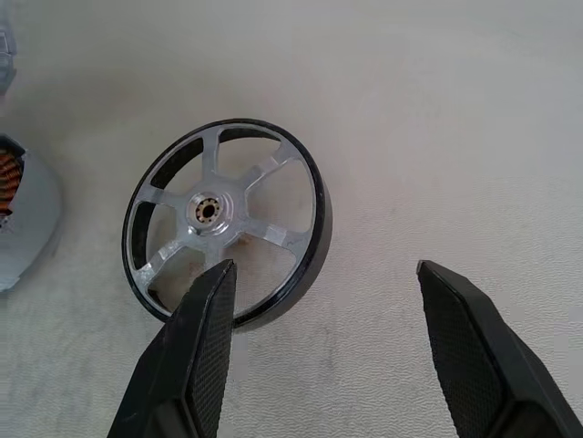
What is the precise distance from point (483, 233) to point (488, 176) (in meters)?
0.030

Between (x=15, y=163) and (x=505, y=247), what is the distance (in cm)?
22.0

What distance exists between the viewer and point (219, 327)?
0.269 ft

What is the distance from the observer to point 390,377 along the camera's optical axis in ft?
0.429

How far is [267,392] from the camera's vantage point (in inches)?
5.15

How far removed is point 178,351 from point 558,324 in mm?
134

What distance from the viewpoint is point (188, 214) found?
0.142m

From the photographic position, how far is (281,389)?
13.1cm

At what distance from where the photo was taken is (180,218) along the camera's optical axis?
0.143m

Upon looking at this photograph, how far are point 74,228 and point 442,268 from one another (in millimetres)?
165

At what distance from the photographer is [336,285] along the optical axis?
0.150m

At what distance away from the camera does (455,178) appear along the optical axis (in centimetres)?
16.5

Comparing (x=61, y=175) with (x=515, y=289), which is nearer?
(x=515, y=289)

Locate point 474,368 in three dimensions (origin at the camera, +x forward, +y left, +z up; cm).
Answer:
(7.1, -3.7, -3.0)

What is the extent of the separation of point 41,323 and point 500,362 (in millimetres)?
170

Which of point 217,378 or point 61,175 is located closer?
point 217,378

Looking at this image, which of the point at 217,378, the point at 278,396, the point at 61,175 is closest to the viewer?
the point at 217,378

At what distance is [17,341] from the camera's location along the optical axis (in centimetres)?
14.9

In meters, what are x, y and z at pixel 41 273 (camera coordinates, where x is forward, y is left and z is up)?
(0.163, 0.114, -0.026)

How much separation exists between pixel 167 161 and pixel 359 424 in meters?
0.128

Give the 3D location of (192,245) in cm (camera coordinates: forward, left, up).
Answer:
(13.9, 3.7, -1.1)

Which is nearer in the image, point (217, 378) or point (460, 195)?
point (217, 378)

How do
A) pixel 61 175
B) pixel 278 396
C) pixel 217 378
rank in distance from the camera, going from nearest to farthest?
pixel 217 378
pixel 278 396
pixel 61 175
